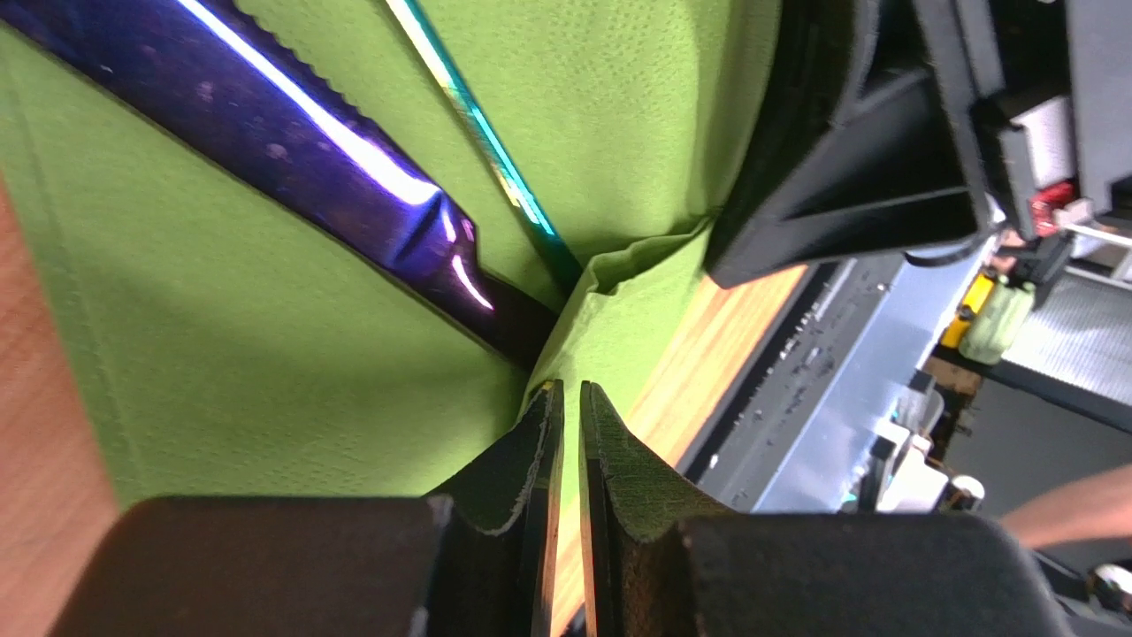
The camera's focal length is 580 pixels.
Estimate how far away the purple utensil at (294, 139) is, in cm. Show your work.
Physical span ≈ 1.9 cm
Edges: (260, 191), (329, 88)
Apparent span = √((329 − 260)² + (191 − 88)²) = 124 px
Distance from the camera = focal length × physical span ÷ apparent span = 580 × 1.9 ÷ 124 = 8.9 cm
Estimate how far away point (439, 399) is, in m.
0.136
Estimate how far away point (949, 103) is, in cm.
11.9
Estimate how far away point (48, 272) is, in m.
0.074
